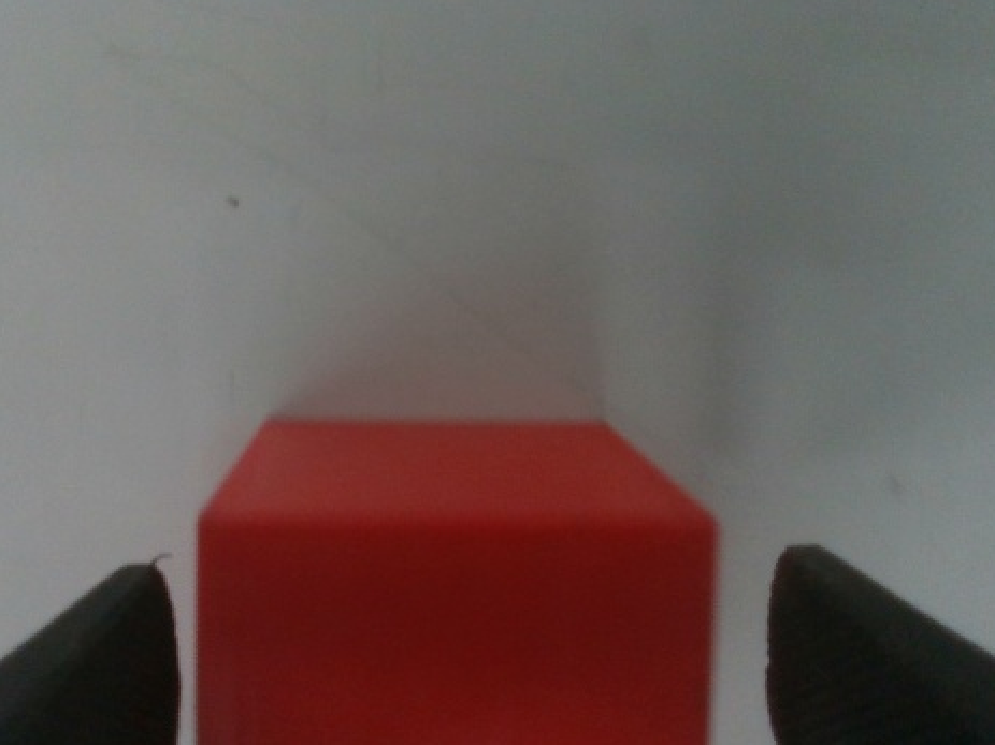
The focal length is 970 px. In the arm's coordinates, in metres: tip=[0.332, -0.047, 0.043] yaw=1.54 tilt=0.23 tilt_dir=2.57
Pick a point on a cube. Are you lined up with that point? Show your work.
Cube: pixel (456, 595)
Spot straight below the gripper: (470, 633)
Error right in the picture ≈ -0.003 m
Error up in the picture ≈ 0.010 m
Picture right, in the arm's axes = (cos(yaw), sin(yaw)) = (cos(1.54), sin(1.54)) = (0.031, 1.000)
Picture up, in the arm's axes = (-sin(yaw), cos(yaw)) = (-1.000, 0.031)
Move = error right × picture right + error up × picture up = -0.003 × (0.031, 1.000) + 0.010 × (-1.000, 0.031) = (-0.010, -0.003) m
New position = tip + move = (0.332, -0.047) + (-0.010, -0.003) = (0.322, -0.050) m
Length of the move = √((-0.010)² + (-0.003)²) = 0.010 m
Lined up (within 0.02 m)? 0.010 < 0.02, so yes
